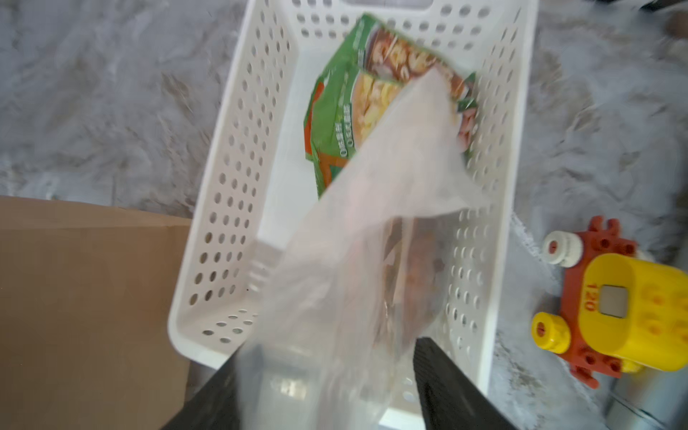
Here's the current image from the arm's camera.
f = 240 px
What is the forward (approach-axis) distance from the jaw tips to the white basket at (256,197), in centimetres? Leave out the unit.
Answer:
15.9
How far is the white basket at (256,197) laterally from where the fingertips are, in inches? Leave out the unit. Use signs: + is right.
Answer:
-3.3
